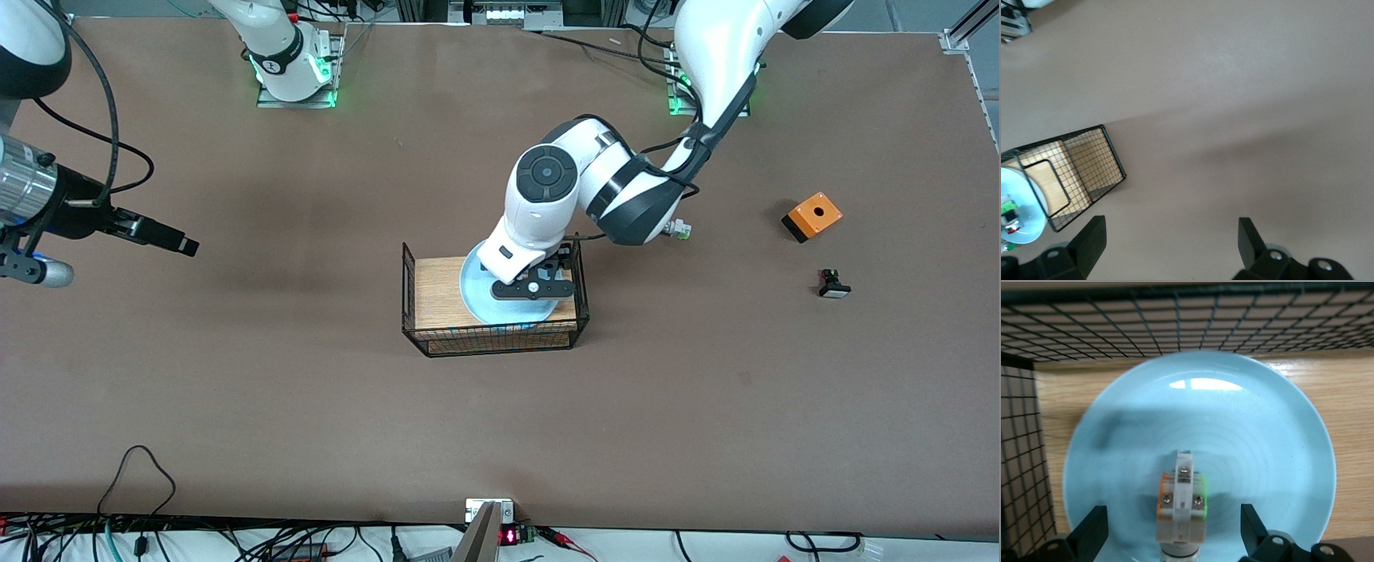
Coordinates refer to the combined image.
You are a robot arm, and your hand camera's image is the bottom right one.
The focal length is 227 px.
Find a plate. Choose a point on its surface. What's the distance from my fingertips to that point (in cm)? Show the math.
Where the fingertips would meet: at (1175, 510), depth ~ 16.4 cm
Plate: at (1257, 439), depth ~ 16.7 cm
Ahead = object depth - fingertip depth = 16.7 - 16.4 = 0.3 cm
Right of the fingertips ~ 6.1 cm
Down from the fingertips ~ -5.1 cm
Distance = sqrt(ahead**2 + right**2 + down**2) = sqrt(0.3**2 + 6.1**2 + (-5.1)**2) = 8.0 cm
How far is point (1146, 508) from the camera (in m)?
0.169
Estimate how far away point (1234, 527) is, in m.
0.175
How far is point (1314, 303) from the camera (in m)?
0.081
